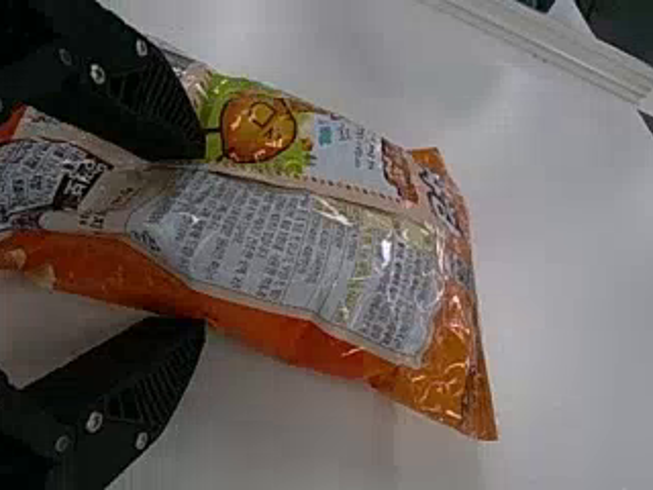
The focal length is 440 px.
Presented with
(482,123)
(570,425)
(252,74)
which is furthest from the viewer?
(482,123)

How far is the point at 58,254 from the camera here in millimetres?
188

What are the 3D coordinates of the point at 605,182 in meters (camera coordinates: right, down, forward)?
(0.257, -0.058, 0.392)

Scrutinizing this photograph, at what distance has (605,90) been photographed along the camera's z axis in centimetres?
54.0

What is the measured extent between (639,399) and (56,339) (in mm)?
305

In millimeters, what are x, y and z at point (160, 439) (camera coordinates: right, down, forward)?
(-62, 73, 169)

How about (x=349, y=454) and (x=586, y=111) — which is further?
(x=586, y=111)

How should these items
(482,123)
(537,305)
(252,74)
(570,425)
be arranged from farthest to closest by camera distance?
(482,123), (252,74), (537,305), (570,425)

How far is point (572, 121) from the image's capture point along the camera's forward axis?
0.45 metres

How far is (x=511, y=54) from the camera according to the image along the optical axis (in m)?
0.50

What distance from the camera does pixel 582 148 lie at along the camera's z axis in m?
0.42

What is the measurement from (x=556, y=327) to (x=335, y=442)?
0.530ft

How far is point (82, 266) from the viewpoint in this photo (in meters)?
0.19

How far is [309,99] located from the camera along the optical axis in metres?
0.33

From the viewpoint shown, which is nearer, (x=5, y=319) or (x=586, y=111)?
(x=5, y=319)

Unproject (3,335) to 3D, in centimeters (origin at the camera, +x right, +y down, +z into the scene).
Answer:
(-12.4, 3.5, 17.8)

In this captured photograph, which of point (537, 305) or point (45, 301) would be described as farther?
point (537, 305)

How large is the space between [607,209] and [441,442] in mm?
279

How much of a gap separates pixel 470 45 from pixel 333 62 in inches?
7.89

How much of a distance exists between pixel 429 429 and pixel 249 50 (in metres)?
0.29

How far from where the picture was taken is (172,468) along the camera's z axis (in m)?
0.16

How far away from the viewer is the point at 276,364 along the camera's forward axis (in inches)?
7.83

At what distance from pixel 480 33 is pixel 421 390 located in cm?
46.9
